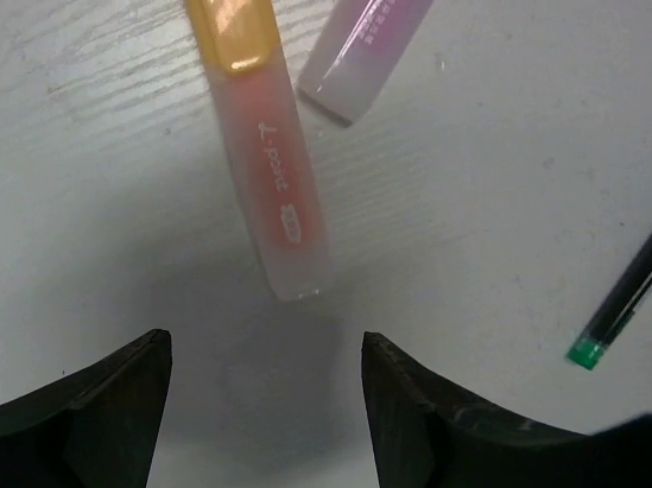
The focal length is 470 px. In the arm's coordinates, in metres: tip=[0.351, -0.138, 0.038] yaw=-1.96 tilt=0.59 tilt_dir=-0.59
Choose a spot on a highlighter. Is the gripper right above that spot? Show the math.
Highlighter: pixel (235, 30)
Going straight down, the gripper lands at: (258, 315)
Error right in the image ≈ -0.007 m
Error up in the image ≈ 0.090 m
Image right, in the arm's axes = (cos(yaw), sin(yaw)) = (cos(-1.96), sin(-1.96)) = (-0.379, -0.925)
Image up, in the arm's axes = (-sin(yaw), cos(yaw)) = (0.925, -0.379)
Move = error right × image right + error up × image up = -0.007 × (-0.379, -0.925) + 0.090 × (0.925, -0.379) = (0.086, -0.028) m
Goal = tip + move = (0.351, -0.138) + (0.086, -0.028) = (0.437, -0.166) m
Length of the move = √(0.086² + (-0.028)²) = 0.090 m
Lined up (within 0.02 m)? 0.090 ≥ 0.02, so no
